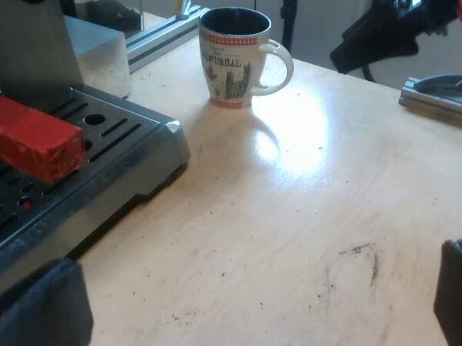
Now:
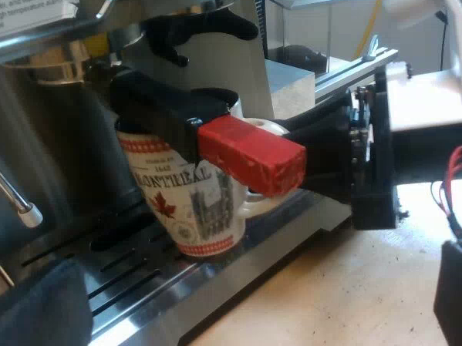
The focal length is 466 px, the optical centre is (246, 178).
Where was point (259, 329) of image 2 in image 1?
hidden
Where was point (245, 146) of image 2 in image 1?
[16, 130]
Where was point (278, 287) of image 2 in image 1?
[97, 256]
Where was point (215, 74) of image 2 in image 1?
[6, 37]
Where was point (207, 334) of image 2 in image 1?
hidden
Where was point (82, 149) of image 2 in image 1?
out of view
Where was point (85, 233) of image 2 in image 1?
out of view
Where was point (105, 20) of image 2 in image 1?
out of view
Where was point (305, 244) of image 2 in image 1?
[125, 210]
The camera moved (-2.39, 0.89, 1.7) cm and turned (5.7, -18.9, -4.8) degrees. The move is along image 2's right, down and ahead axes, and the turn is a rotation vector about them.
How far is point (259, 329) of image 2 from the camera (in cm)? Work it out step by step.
Same point in image 1: hidden, so can't triangulate
Estimated depth ≈ 34.3 cm
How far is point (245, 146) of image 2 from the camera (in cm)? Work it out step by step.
Same point in image 1: (16, 130)
Lens distortion: small
Corrected for the turn = (16, 130) rotated by (-5.7, 18.9, 4.8) degrees = (189, 168)
Parallax in x = 189 - 245 = -56 px
Pixels from centre = 189 - 246 = -57 px
Depth = (focal length · move right - pixels from centre · move ahead) / parallax = (466 · (-2.39) - (-57) · 1.7) / (-56) = (-1113.74 - (-96.9)) / (-56) = -1016.84 / (-56) = 18.2 cm
